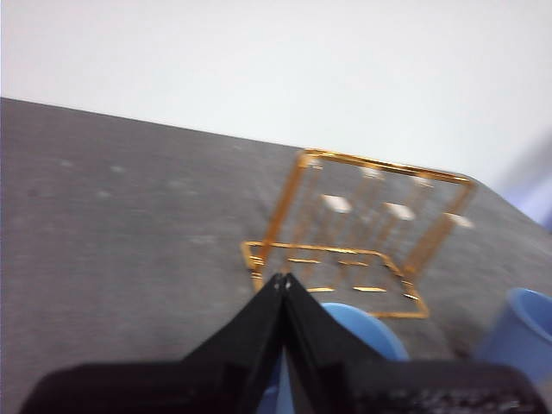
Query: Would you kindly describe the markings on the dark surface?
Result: Faint, blurry lighter spots
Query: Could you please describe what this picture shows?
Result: A dark gripper is positioned over a blue cup on a dark, speckled surface, with a copper-coloured wire rack behind it and another blue object at the right.
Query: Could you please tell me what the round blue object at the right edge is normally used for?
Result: Holding drinks
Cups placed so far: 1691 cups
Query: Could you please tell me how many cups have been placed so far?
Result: So far, 1691 cups have been placed.
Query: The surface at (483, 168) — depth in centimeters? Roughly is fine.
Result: roughly 114 cm
